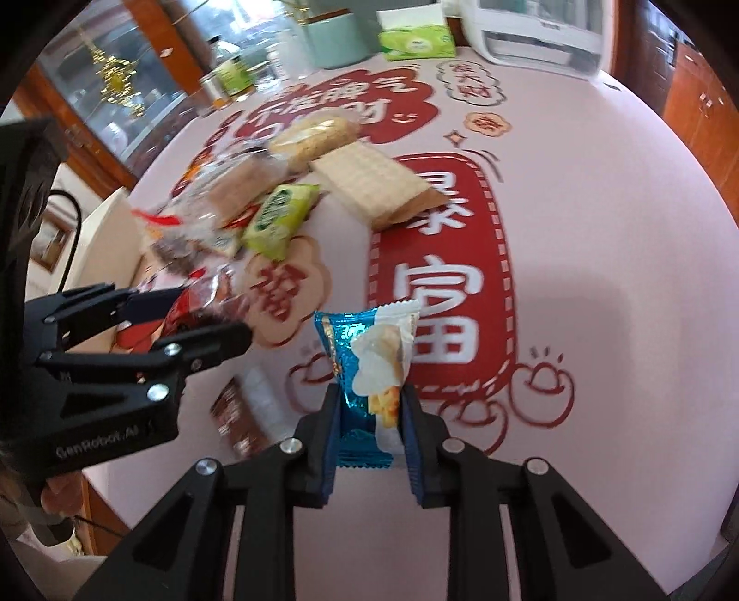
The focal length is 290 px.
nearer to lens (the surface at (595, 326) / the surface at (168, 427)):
the surface at (168, 427)
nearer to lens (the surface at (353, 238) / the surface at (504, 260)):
the surface at (504, 260)
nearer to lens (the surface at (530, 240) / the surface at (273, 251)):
the surface at (530, 240)
